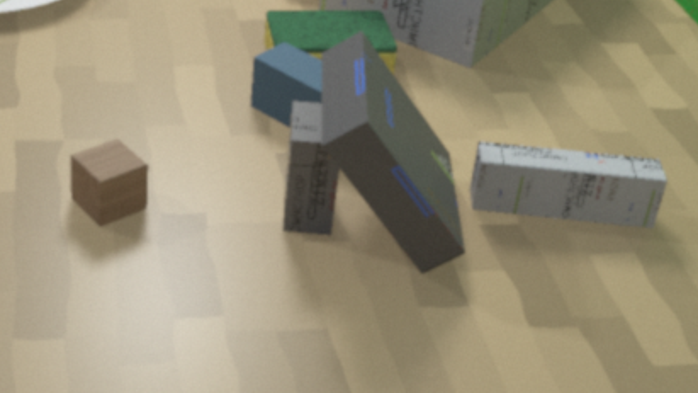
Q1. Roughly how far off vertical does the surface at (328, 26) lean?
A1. roughly 90°

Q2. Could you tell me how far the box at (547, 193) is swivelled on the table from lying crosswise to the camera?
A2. roughly 1°

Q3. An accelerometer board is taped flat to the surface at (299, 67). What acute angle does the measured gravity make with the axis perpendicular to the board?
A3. roughly 0°

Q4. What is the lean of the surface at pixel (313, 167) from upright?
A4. roughly 0°

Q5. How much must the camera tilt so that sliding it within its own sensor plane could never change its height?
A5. roughly 54°

